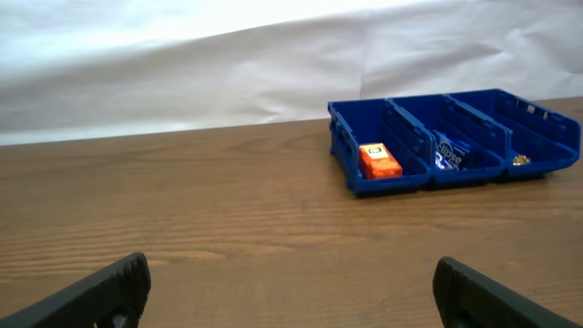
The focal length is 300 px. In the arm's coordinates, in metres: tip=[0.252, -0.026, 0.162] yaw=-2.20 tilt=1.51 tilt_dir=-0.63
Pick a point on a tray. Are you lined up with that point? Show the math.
Tray: at (411, 137)
Spot straight below the gripper: below the picture
Error right in the picture ~ 0.148 m
Error up in the picture ~ 0.310 m
Picture right, in the arm's axes = (cos(yaw), sin(yaw)) = (cos(-2.20), sin(-2.20)) = (-0.589, -0.808)
Picture up, in the arm's axes = (-sin(yaw), cos(yaw)) = (0.808, -0.589)
Move = error right * picture right + error up * picture up = 0.148 * (-0.589, -0.808) + 0.310 * (0.808, -0.589) = (0.163, -0.302) m
Target = tip + move = (0.252, -0.026) + (0.163, -0.302) = (0.415, -0.328) m
Distance to move = sqrt(0.163**2 + (-0.302)**2) = 0.343 m
Lined up (within 0.02 m)? 0.343 >= 0.02, so no
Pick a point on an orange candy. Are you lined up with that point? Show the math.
Orange candy: at (380, 161)
Spot straight below the gripper: below the picture
Error right in the picture ~ 0.102 m
Error up in the picture ~ 0.280 m
Picture right, in the arm's axes = (cos(yaw), sin(yaw)) = (cos(-2.20), sin(-2.20)) = (-0.589, -0.808)
Picture up, in the arm's axes = (-sin(yaw), cos(yaw)) = (0.808, -0.589)
Move = error right * picture right + error up * picture up = 0.102 * (-0.589, -0.808) + 0.280 * (0.808, -0.589) = (0.166, -0.247) m
Target = tip + move = (0.252, -0.026) + (0.166, -0.247) = (0.418, -0.273) m
Distance to move = sqrt(0.166**2 + (-0.247)**2) = 0.298 m
Lined up (within 0.02 m)? 0.298 >= 0.02, so no
